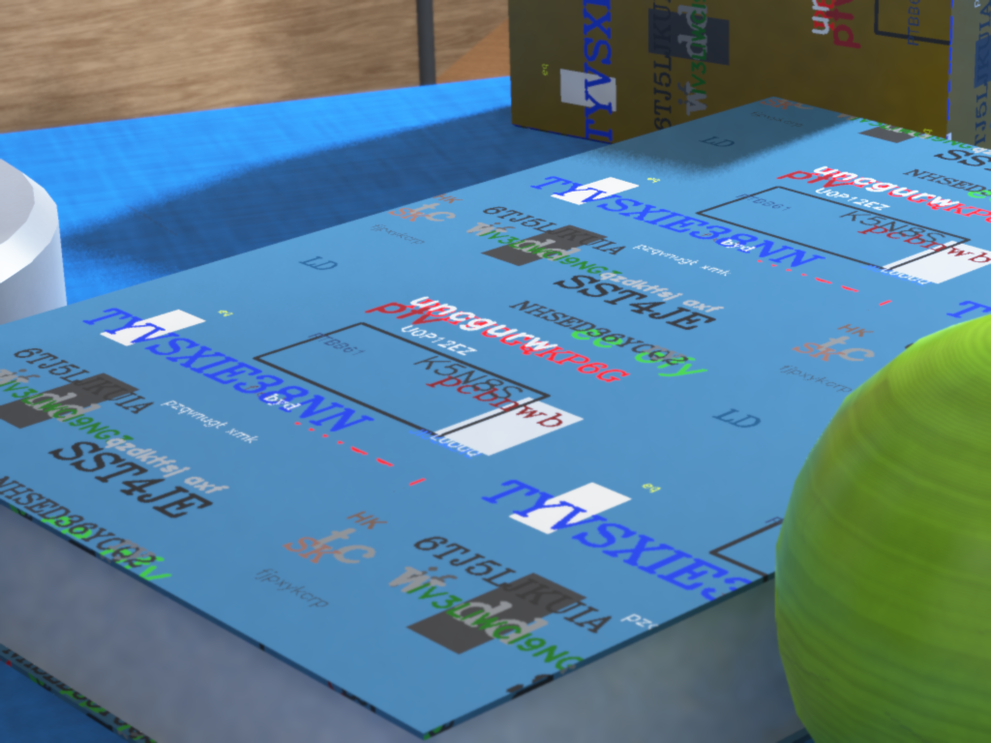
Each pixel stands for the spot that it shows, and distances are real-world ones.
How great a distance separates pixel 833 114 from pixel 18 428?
8.43 inches

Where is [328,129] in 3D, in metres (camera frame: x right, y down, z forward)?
(-0.042, -0.061, 0.639)

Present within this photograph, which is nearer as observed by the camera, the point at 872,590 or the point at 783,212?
the point at 872,590

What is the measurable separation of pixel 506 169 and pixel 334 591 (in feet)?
0.916

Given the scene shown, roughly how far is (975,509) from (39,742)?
0.144m

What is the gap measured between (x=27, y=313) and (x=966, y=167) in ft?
0.601

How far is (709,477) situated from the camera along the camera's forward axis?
14.38 inches

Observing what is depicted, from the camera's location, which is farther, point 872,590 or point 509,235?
point 509,235

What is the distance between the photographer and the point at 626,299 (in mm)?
435

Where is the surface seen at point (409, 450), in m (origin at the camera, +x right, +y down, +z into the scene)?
(-0.013, 0.012, 0.378)

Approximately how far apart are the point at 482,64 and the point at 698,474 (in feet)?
5.405

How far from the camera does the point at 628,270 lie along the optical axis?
1.472 ft

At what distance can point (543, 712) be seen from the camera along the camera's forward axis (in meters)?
0.315

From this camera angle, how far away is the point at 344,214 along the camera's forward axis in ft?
1.886

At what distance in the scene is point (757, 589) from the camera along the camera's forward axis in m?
0.338

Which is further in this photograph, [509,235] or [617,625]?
[509,235]

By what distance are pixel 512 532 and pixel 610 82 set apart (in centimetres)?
27.8

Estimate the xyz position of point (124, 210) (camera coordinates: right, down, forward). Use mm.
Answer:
(-85, -37, 583)

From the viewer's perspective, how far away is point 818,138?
20.46 inches

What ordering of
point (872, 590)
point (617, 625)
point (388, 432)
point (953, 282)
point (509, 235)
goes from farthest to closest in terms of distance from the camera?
point (509, 235) → point (953, 282) → point (388, 432) → point (617, 625) → point (872, 590)

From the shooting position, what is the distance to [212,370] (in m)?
0.410

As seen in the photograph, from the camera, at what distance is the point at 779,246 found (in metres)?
0.458

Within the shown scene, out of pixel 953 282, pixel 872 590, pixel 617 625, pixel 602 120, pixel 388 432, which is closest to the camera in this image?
pixel 872 590
